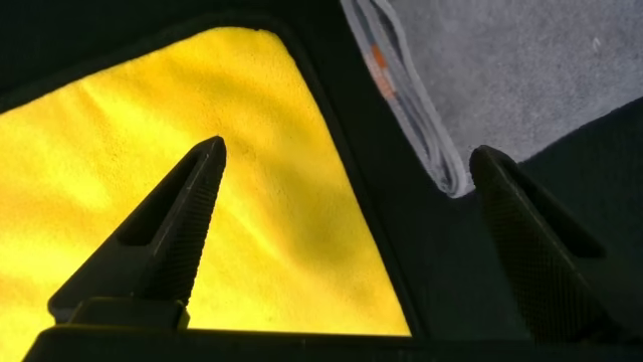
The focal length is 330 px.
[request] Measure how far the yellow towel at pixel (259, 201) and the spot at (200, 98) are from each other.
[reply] 7.1 cm.
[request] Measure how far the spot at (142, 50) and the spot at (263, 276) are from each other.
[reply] 15.3 cm.
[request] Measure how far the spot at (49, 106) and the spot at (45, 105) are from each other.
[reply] 0.2 cm.
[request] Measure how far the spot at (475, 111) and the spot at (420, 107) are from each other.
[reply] 4.0 cm.
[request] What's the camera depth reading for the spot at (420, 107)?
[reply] 18.9 cm.
